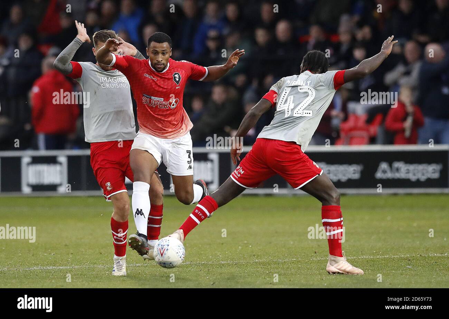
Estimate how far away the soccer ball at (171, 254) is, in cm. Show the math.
Edges: (169, 236), (169, 268)
Real size ≈ 27.5 cm
Size in the image = 268 - 236 = 32 px
Focal length ≈ 720 px
Distance from the camera = focal length × real size / size in the image = 720 × 27.5 / 32 = 618.8 cm
